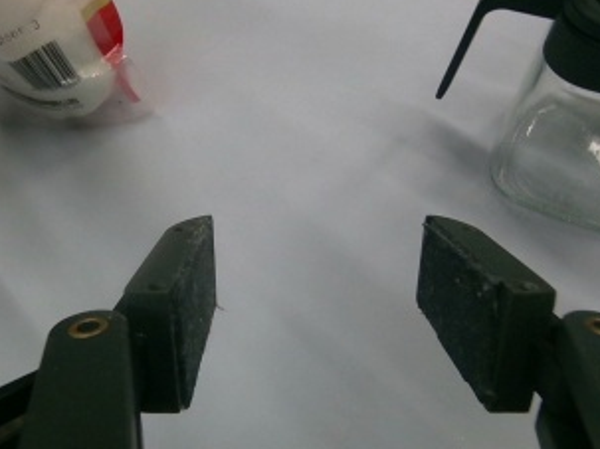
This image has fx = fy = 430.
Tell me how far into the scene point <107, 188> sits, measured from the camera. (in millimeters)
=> ~214mm.
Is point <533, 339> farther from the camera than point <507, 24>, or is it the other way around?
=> Point <507, 24>.
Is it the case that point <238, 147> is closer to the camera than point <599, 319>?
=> No.
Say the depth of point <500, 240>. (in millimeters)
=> ~181mm.
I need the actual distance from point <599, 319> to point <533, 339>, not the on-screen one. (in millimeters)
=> ~10mm.
